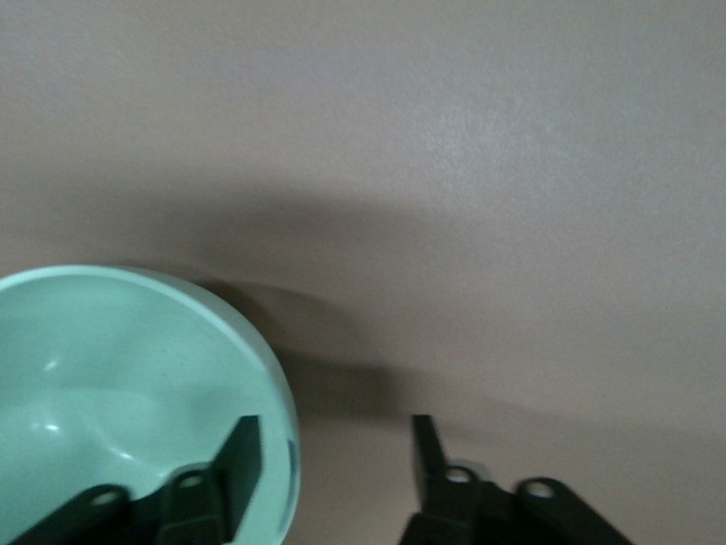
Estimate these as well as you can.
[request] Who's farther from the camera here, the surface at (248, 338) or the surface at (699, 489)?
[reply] surface at (699, 489)
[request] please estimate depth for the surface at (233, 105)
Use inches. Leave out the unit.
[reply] 6.7
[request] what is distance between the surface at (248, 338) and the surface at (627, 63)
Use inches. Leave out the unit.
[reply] 6.7
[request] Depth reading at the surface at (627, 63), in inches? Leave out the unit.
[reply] 6.3
